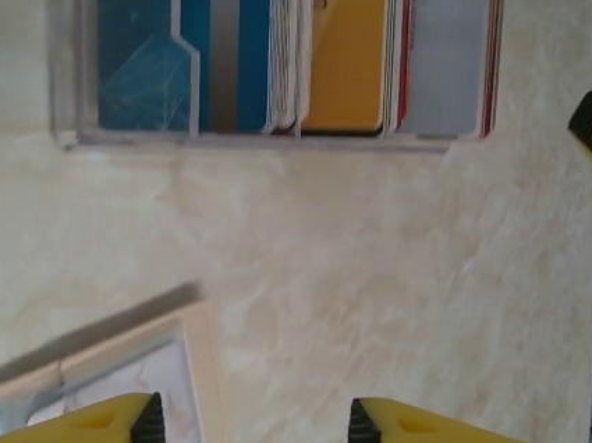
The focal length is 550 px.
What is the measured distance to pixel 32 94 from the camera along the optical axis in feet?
0.497

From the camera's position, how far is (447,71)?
0.583ft

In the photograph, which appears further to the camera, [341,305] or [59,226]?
[341,305]

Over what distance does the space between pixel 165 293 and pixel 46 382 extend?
1.92 inches

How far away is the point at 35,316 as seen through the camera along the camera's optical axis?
0.159 meters

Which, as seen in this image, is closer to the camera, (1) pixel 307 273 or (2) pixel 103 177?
(2) pixel 103 177

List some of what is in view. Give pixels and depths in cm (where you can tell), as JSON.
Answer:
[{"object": "credit cards", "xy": [346, 9], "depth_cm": 15.9}, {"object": "clear tray", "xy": [236, 137]}]

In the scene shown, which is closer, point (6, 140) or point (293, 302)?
point (6, 140)

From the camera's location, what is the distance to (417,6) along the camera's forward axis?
0.174 m

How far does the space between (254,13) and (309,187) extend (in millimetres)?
111

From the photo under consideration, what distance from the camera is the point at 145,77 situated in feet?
0.496

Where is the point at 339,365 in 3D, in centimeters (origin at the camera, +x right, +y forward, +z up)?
(2.1, 27.4, -7.1)

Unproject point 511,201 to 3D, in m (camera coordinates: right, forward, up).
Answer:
(0.154, 0.406, 0.015)

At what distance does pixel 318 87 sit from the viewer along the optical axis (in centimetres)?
16.2

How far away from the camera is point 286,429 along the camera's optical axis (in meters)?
0.249

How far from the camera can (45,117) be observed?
155 millimetres

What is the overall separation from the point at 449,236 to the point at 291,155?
14.9 centimetres
